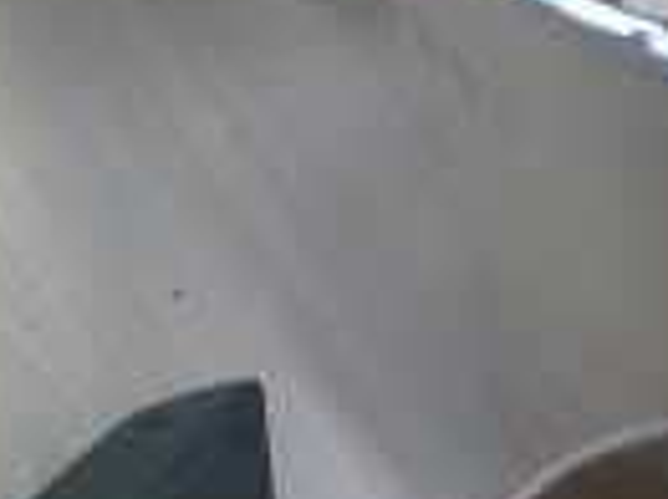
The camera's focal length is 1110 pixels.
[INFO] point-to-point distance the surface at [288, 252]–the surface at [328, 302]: 2.0 centimeters.
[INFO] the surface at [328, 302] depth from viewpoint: 27.4 centimeters.
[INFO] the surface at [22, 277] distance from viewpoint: 30.7 centimeters.
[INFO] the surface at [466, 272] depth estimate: 26.8 centimeters.
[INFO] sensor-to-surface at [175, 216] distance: 30.5 centimeters.
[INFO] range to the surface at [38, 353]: 29.0 centimeters.
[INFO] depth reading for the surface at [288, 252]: 28.7 centimeters.
